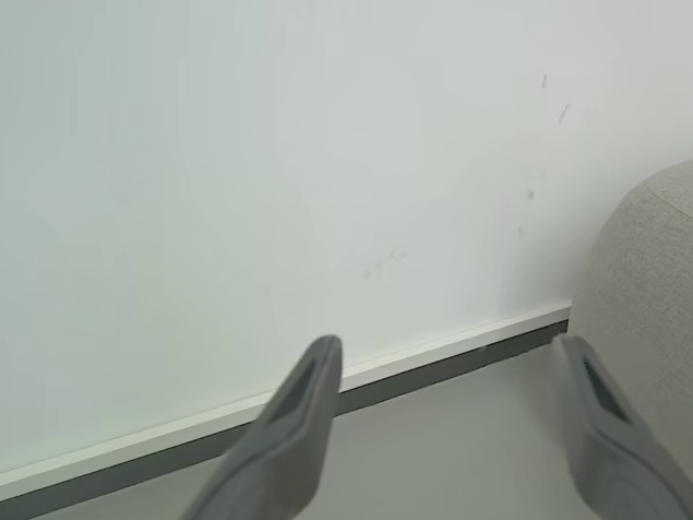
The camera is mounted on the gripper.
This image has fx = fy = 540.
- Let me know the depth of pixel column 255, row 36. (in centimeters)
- 46 centimeters
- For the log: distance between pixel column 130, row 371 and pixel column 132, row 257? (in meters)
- 0.13 meters
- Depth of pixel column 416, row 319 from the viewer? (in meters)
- 0.65 meters
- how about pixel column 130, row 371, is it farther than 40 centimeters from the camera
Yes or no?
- Yes
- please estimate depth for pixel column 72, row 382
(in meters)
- 0.54 meters
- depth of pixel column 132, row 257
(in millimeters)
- 508 millimeters
